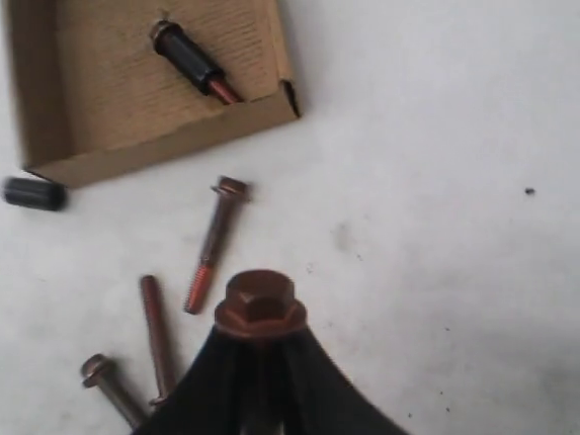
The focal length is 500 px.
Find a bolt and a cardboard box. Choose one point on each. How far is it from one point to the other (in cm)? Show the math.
Bolt: at (260, 310), depth: about 10.5 cm
Cardboard box: at (34, 102), depth: about 27.2 cm
Difference in the image plane: about 14.7 cm
Depth difference = 27.2 - 10.5 = 16.7 cm
Distance = sqrt(difference in the image plane^2 + depth difference^2) = sqrt(14.7^2 + 16.7^2) = 22.2 cm
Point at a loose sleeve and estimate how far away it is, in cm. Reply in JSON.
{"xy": [34, 191], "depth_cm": 27.6}
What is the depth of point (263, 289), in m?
0.107
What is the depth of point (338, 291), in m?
0.231
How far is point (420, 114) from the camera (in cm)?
23.2
